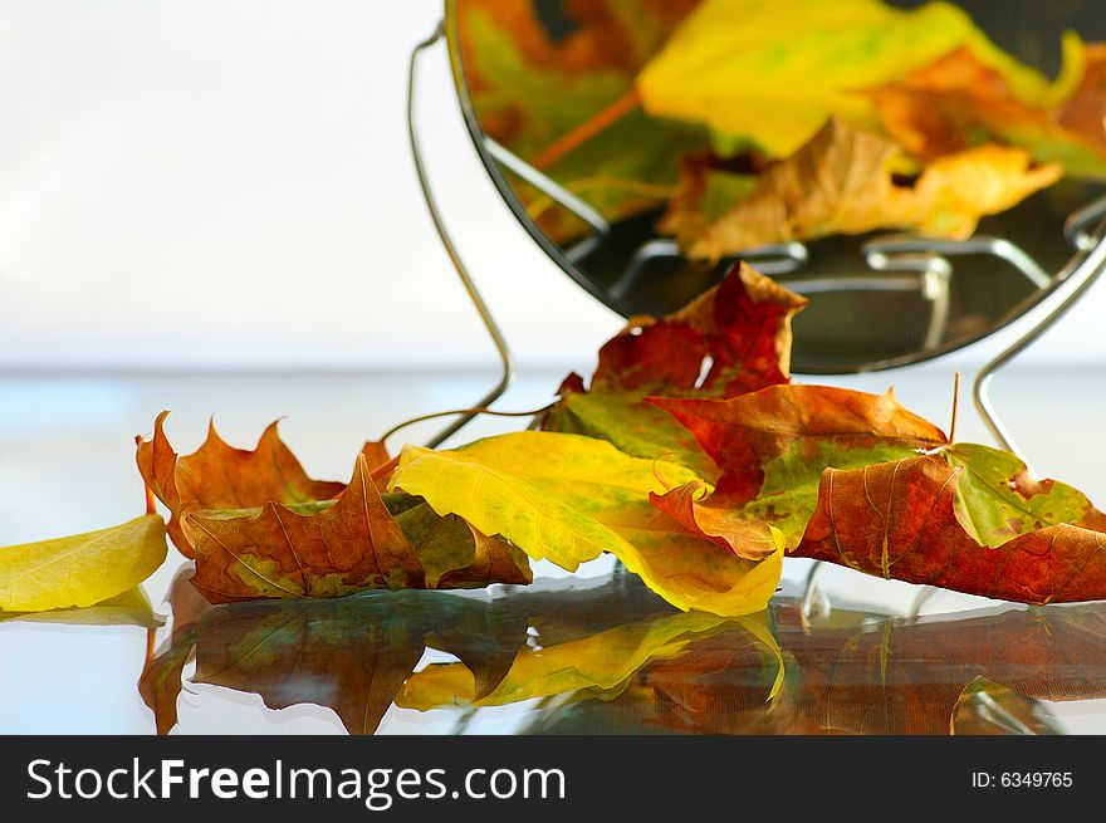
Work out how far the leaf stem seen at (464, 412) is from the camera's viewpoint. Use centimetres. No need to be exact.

39 centimetres, roughly.

